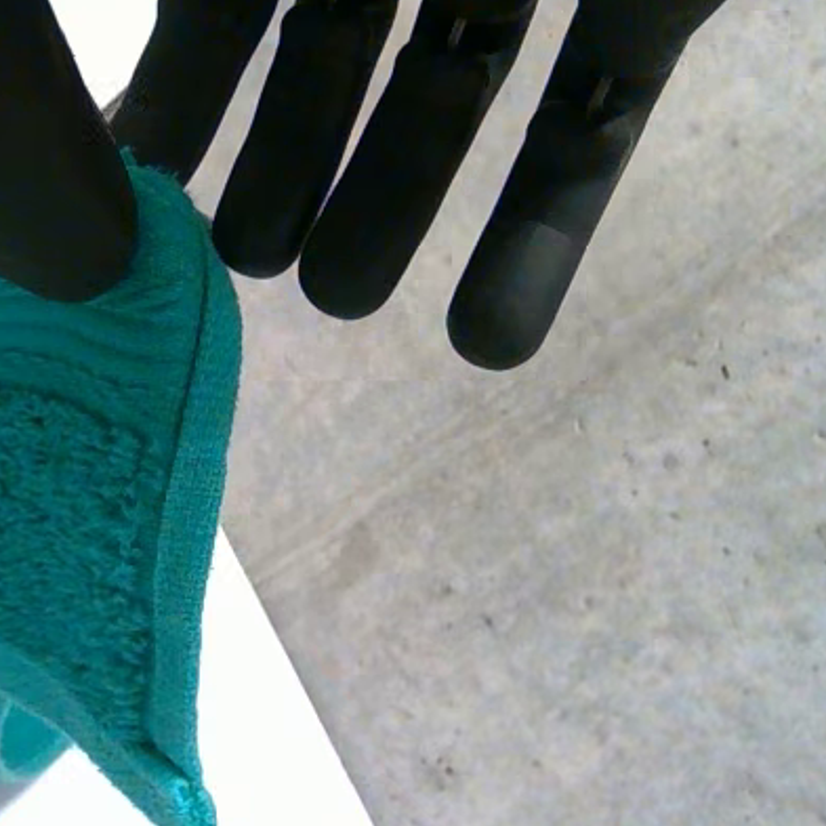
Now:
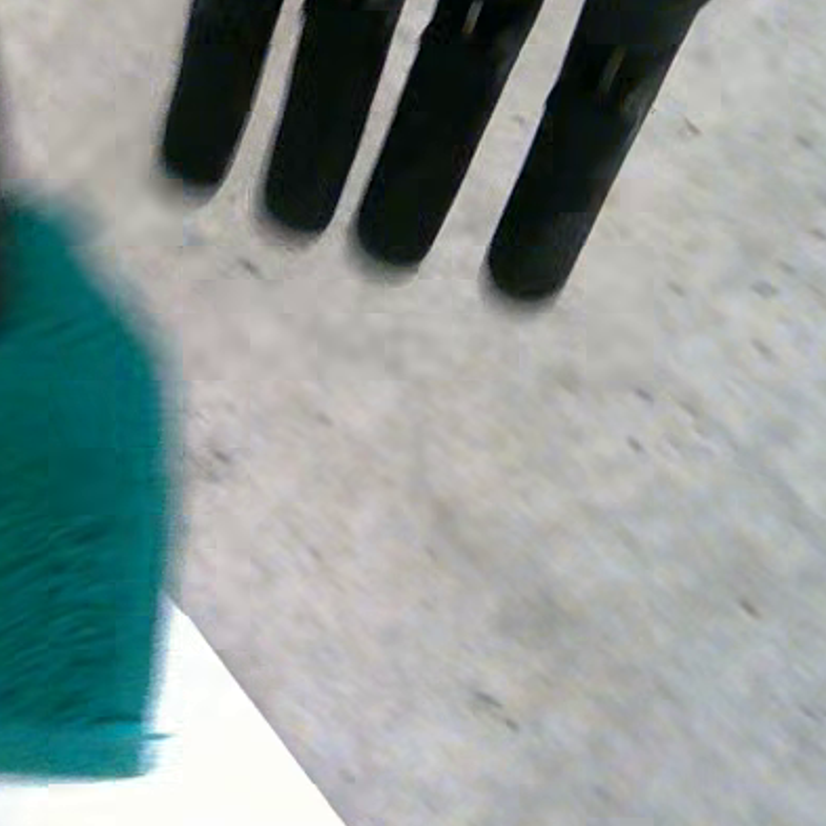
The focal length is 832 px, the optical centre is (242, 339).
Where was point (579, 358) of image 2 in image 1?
[764, 770]
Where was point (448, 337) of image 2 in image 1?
[648, 721]
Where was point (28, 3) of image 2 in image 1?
[336, 375]
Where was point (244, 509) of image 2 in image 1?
[465, 820]
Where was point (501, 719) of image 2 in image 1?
out of view
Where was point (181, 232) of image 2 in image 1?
[436, 581]
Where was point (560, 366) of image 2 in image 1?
[746, 773]
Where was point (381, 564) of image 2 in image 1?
out of view
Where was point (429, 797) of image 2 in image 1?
out of view
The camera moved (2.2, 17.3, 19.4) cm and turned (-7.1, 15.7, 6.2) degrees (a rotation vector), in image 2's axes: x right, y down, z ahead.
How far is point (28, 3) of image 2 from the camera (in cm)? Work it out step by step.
Same point in image 1: (336, 375)
Lens distortion: small
Corrected for the turn = (336, 375) rotated by (7.1, -15.7, -6.2) degrees = (104, 273)
Shift in y = 273 − 3 = 270 px
Pixels from centre = 273 − 339 = -66 px
Depth = (focal length × move down − pixels from centre × move ahead) ÷ shift = (832 × 17.3 − (-66) × 19.4) ÷ 270 = (14393.6 − (-1280.4)) ÷ 270 = 15674 ÷ 270 = 58.1 cm
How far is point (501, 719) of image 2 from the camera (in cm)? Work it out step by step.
Same point in image 1: out of view, so can't triangulate
Depth ≈ 45.4 cm
